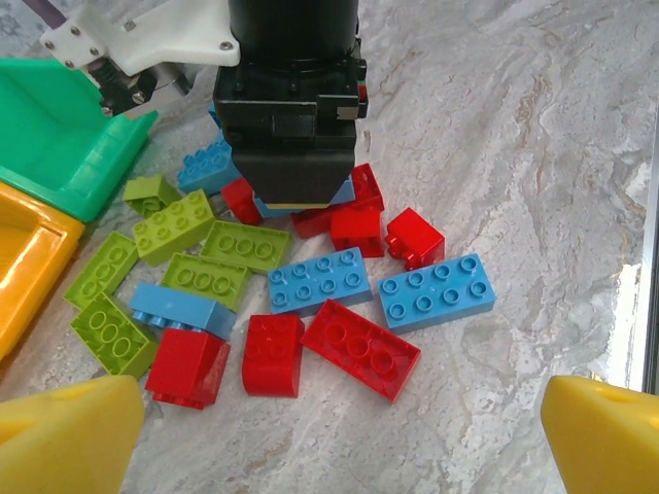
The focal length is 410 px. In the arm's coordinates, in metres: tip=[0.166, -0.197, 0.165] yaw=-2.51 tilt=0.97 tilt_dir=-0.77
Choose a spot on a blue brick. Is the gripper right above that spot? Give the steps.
Blue brick: at (449, 290)
Spot straight below the gripper: (406, 439)
Gap right in the picture ~ 0.032 m
Gap up in the picture ~ 0.077 m
Picture right, in the arm's axes = (cos(yaw), sin(yaw)) = (cos(-2.51), sin(-2.51)) = (-0.807, -0.590)
Picture up, in the arm's axes = (-sin(yaw), cos(yaw)) = (0.590, -0.807)
Move = gap right * picture right + gap up * picture up = 0.032 * (-0.807, -0.590) + 0.077 * (0.590, -0.807) = (0.020, -0.081) m
New position = tip + move = (0.166, -0.197) + (0.020, -0.081) = (0.186, -0.278) m
Length of the move = sqrt(0.020**2 + (-0.081)**2) = 0.083 m
Lined up (within 0.02 m)? 0.083 >= 0.02, so no
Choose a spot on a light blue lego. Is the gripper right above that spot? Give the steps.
Light blue lego: at (159, 306)
Spot straight below the gripper: (406, 439)
Gap right in the picture ~ -0.151 m
Gap up in the picture ~ 0.078 m
Picture right, in the arm's axes = (cos(yaw), sin(yaw)) = (cos(-2.51), sin(-2.51)) = (-0.807, -0.590)
Picture up, in the arm's axes = (-sin(yaw), cos(yaw)) = (0.590, -0.807)
Move = gap right * picture right + gap up * picture up = -0.151 * (-0.807, -0.590) + 0.078 * (0.590, -0.807) = (0.168, 0.026) m
New position = tip + move = (0.166, -0.197) + (0.168, 0.026) = (0.334, -0.171) m
Length of the move = sqrt(0.168**2 + 0.026**2) = 0.170 m
Lined up (within 0.02 m)? 0.170 >= 0.02, so no
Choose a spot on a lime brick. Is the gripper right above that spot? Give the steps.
Lime brick: at (106, 270)
Spot straight below the gripper: (406, 439)
Gap right in the picture ~ -0.225 m
Gap up in the picture ~ 0.123 m
Picture right, in the arm's axes = (cos(yaw), sin(yaw)) = (cos(-2.51), sin(-2.51)) = (-0.807, -0.590)
Picture up, in the arm's axes = (-sin(yaw), cos(yaw)) = (0.590, -0.807)
Move = gap right * picture right + gap up * picture up = -0.225 * (-0.807, -0.590) + 0.123 * (0.590, -0.807) = (0.254, 0.033) m
New position = tip + move = (0.166, -0.197) + (0.254, 0.033) = (0.420, -0.164) m
Length of the move = sqrt(0.254**2 + 0.033**2) = 0.256 m
Lined up (within 0.02 m)? 0.256 >= 0.02, so no
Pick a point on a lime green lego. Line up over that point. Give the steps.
Lime green lego: at (122, 344)
Spot straight below the gripper: (406, 439)
Gap right in the picture ~ -0.184 m
Gap up in the picture ~ 0.058 m
Picture right, in the arm's axes = (cos(yaw), sin(yaw)) = (cos(-2.51), sin(-2.51)) = (-0.807, -0.590)
Picture up, in the arm's axes = (-sin(yaw), cos(yaw)) = (0.590, -0.807)
Move = gap right * picture right + gap up * picture up = -0.184 * (-0.807, -0.590) + 0.058 * (0.590, -0.807) = (0.183, 0.062) m
New position = tip + move = (0.166, -0.197) + (0.183, 0.062) = (0.349, -0.135) m
Length of the move = sqrt(0.183**2 + 0.062**2) = 0.193 m
Lined up before moving (within 0.02 m)? 0.193 >= 0.02, so no
